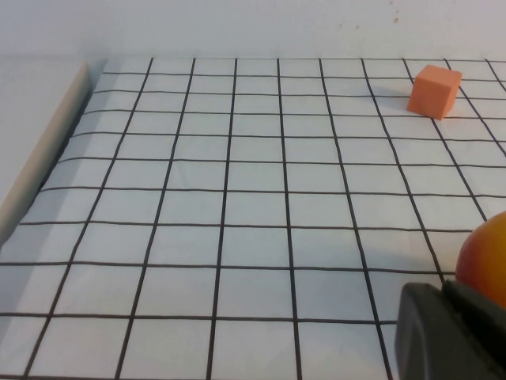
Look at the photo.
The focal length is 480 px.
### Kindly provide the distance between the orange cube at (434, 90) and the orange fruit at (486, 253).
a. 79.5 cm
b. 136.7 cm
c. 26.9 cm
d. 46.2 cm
c

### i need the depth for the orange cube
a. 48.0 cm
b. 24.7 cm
a

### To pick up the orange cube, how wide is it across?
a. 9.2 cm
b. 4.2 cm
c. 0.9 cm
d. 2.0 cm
b

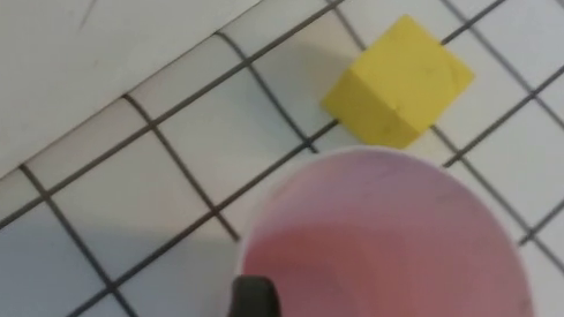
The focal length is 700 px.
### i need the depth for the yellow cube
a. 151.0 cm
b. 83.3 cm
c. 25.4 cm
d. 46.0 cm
c

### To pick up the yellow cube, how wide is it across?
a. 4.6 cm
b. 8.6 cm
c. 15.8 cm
a

